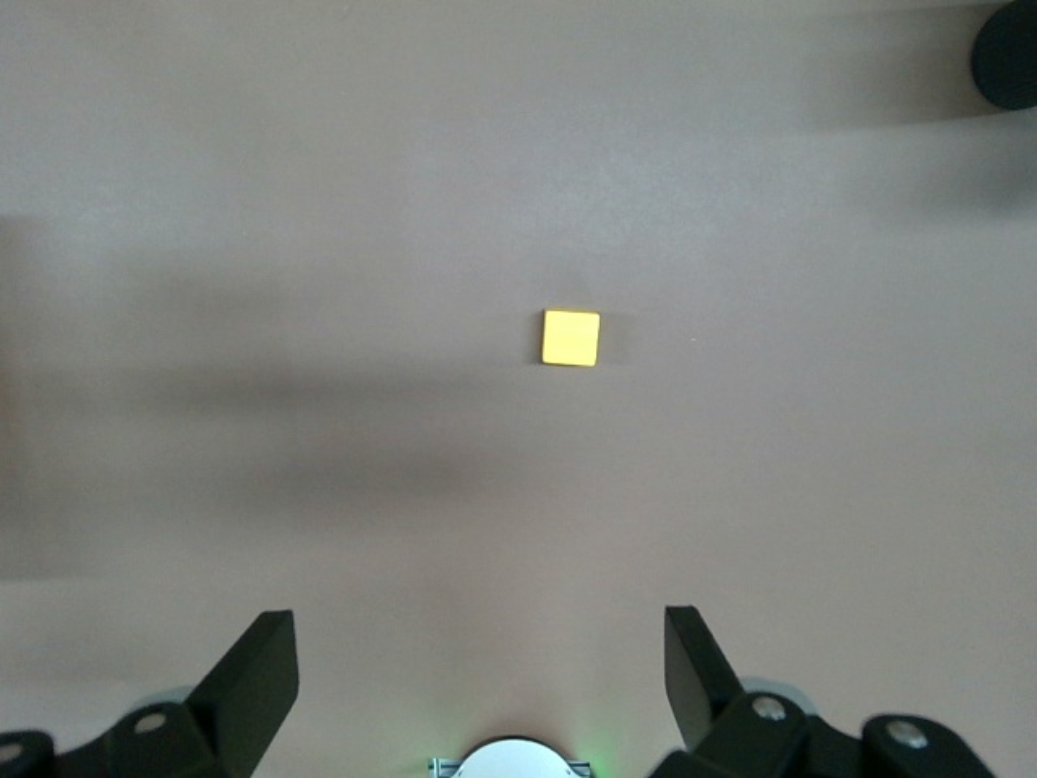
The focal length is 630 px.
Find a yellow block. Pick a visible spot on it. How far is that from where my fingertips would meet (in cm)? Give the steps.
Where the fingertips would meet: pixel (481, 619), depth ≈ 16.4 cm
Yellow block: pixel (571, 331), depth ≈ 59.2 cm
Ahead = object depth − fingertip depth = 59.2 − 16.4 = 42.8 cm
Right of the fingertips ≈ 5.7 cm
Down from the fingertips ≈ -11.6 cm
Straight-line distance = √(ahead² + right² + down²) = √(42.8² + 5.7² + (-11.6)²) = 44.7 cm
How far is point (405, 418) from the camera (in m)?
0.654
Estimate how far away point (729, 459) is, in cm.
65.9
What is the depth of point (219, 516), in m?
0.676
